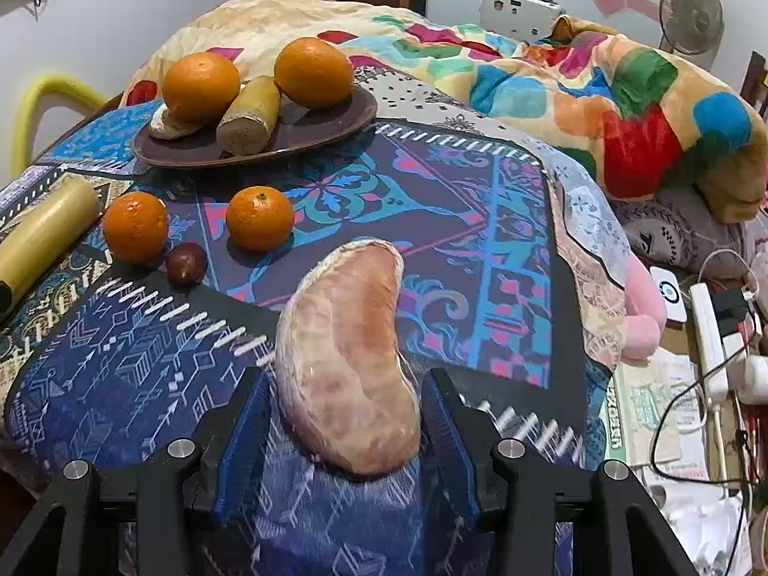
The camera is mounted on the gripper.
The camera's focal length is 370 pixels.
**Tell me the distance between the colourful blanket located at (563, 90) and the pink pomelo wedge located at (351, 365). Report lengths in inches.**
23.7 inches

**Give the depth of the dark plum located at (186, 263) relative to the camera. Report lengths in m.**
Looks like 0.156 metres.

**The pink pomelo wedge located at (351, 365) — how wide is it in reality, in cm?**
My estimate is 4.2 centimetres.

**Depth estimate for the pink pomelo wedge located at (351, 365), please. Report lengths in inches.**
Roughly 4.5 inches.

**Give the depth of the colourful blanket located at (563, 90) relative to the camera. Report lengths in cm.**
Close to 45.6 centimetres.

